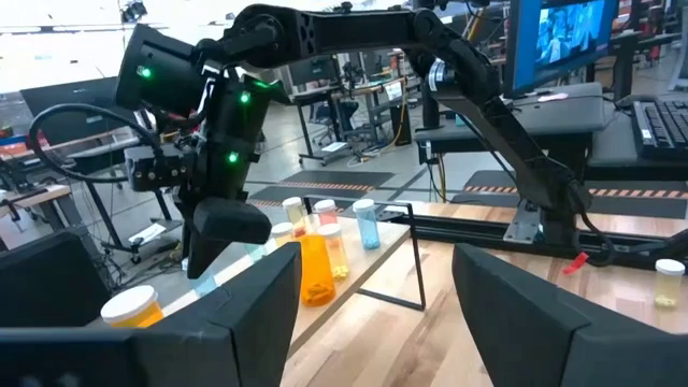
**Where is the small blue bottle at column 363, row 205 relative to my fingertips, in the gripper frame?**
0.9 centimetres right, 10.3 centimetres down and 30.7 centimetres forward

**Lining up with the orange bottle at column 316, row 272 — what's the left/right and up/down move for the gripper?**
4.3 centimetres left and 14.2 centimetres down

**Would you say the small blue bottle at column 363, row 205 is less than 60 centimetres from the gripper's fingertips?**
Yes

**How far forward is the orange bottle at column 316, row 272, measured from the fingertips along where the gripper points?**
~21.6 centimetres

